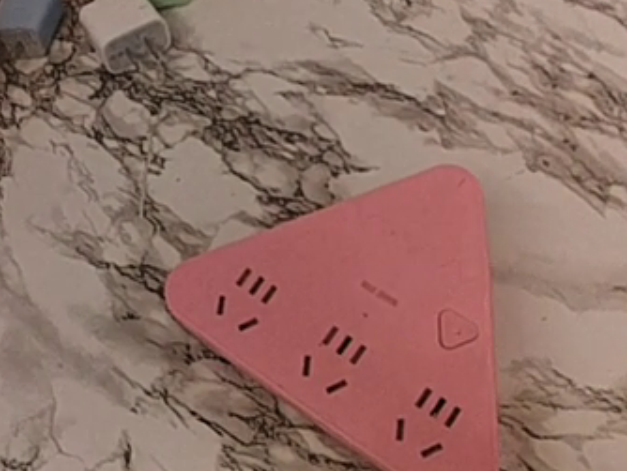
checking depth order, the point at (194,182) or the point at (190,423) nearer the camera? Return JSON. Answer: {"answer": "point at (190,423)"}
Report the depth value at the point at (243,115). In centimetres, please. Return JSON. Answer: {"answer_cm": 34.2}
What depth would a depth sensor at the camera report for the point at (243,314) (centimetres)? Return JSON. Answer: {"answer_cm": 24.8}
